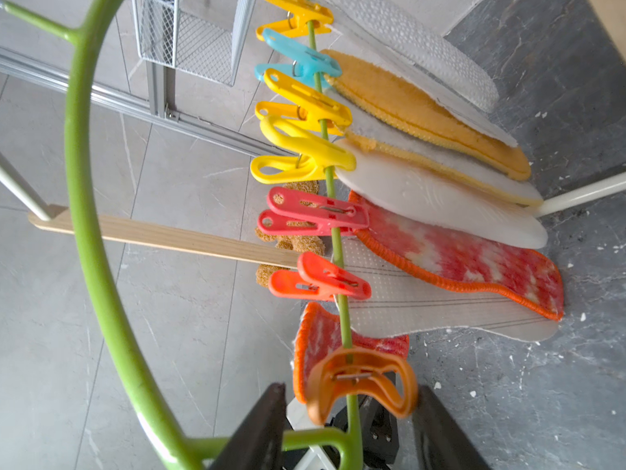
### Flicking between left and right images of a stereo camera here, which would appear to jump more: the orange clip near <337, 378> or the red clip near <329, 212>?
The orange clip.

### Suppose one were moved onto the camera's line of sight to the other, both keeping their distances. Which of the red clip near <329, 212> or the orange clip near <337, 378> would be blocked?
The red clip.

